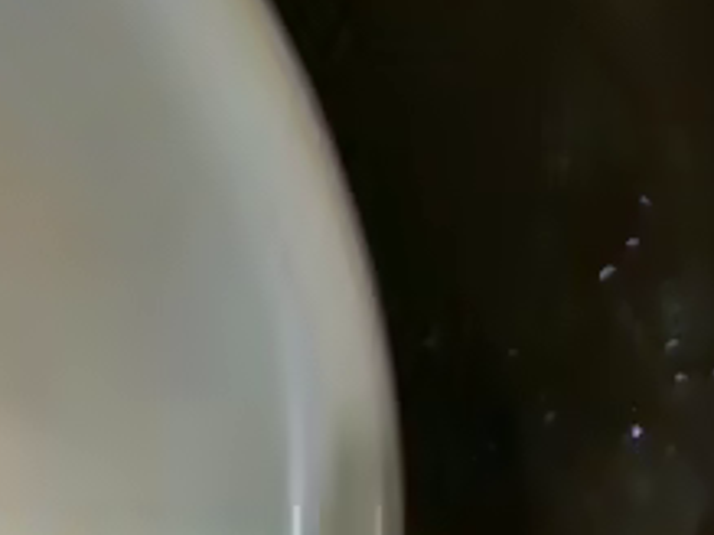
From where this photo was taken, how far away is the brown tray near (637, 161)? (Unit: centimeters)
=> 10.8 cm
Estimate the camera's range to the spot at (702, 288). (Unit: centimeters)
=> 10.8 cm
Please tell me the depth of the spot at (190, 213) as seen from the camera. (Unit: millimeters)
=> 113 mm
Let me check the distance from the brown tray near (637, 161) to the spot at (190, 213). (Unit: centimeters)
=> 4.7 cm
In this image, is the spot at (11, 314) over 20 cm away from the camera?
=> No
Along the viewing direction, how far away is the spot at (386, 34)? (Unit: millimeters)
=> 111 mm
